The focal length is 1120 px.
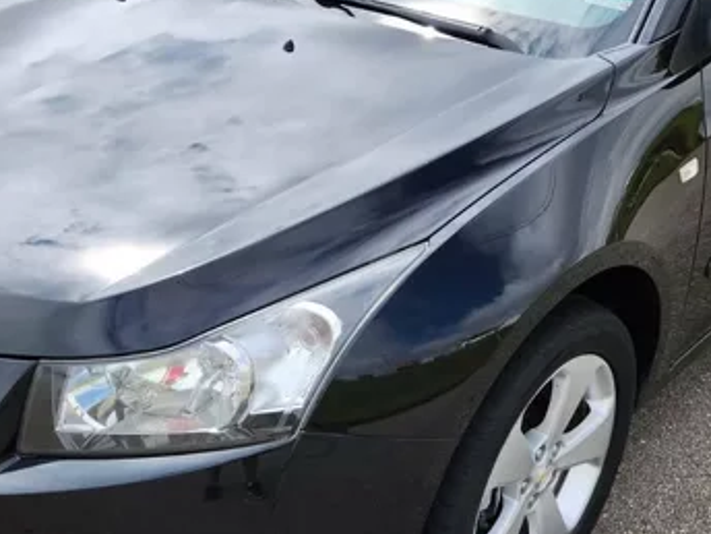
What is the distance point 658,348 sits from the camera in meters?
2.44

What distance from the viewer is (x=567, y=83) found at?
6.91 feet

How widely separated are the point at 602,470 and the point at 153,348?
3.75 feet

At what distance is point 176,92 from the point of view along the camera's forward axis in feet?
7.11

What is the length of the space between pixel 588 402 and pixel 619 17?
31.5 inches

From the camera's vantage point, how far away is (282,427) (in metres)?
1.68

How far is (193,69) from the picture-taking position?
2.25 m

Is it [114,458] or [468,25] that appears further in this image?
[468,25]

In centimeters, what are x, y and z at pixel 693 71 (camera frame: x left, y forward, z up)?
(-72, 233, 41)

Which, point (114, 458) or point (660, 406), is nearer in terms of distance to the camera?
point (114, 458)

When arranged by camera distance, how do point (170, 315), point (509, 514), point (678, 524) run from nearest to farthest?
point (170, 315) → point (509, 514) → point (678, 524)

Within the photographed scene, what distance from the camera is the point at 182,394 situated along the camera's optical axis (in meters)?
1.67

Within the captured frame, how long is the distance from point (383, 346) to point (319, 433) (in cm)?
16

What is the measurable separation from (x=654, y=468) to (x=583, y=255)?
0.98 meters

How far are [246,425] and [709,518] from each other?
1.40 m

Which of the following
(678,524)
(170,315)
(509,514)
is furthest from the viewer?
(678,524)

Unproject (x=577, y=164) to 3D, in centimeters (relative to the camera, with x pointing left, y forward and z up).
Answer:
(-41, 203, 19)

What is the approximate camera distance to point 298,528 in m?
1.74

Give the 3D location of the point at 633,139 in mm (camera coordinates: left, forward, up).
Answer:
(-543, 2160, 249)

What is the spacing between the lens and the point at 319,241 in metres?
1.76

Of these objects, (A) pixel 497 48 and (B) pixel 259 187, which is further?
(A) pixel 497 48

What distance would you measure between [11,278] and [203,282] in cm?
29

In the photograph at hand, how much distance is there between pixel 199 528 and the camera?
5.56 ft
